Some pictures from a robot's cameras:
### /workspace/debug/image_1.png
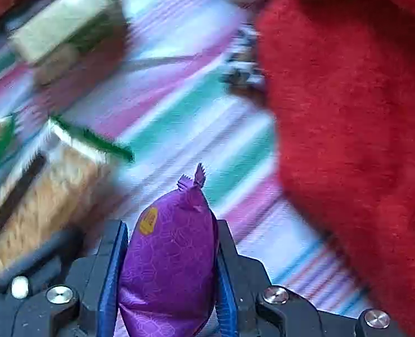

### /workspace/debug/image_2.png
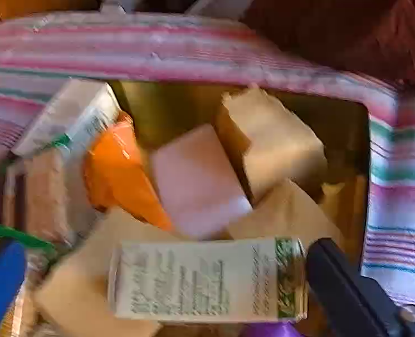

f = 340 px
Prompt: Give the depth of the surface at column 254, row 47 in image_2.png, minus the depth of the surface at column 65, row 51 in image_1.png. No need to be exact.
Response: 7 in

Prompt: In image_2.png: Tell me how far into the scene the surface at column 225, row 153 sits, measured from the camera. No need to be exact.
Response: 10 in

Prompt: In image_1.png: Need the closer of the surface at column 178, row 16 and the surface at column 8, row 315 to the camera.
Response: The surface at column 8, row 315

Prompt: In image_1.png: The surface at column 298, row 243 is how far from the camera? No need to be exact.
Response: 6 in

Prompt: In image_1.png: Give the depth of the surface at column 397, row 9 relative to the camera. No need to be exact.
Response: 4 in

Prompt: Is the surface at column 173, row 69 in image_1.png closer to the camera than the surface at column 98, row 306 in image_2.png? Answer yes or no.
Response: No

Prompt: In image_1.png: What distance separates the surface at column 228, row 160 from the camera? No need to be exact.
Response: 7 in

